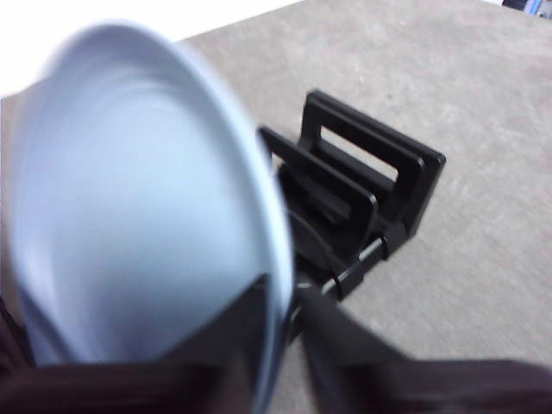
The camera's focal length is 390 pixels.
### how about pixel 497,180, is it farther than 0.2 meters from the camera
Yes.

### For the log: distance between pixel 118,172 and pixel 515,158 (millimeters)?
Approx. 362 millimeters.

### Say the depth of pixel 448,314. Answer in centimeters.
Approx. 26.3 centimeters.

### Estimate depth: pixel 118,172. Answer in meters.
Approx. 0.173 meters.

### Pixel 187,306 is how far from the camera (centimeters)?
Approx. 15.9 centimeters.

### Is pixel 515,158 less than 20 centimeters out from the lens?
No.

